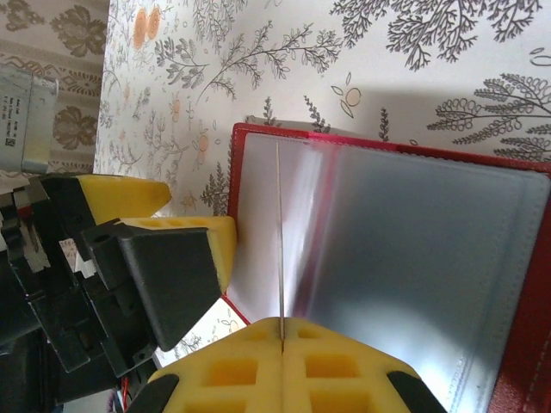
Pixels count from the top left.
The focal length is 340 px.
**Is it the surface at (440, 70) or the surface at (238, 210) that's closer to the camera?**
surface at (440, 70)

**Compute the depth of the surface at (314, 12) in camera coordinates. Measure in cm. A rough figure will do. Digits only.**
15

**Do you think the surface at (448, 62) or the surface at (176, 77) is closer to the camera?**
surface at (448, 62)

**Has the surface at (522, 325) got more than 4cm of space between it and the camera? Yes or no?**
Yes

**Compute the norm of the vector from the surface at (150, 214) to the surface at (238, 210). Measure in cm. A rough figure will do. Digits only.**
10

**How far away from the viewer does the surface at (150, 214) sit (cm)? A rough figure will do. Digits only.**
26

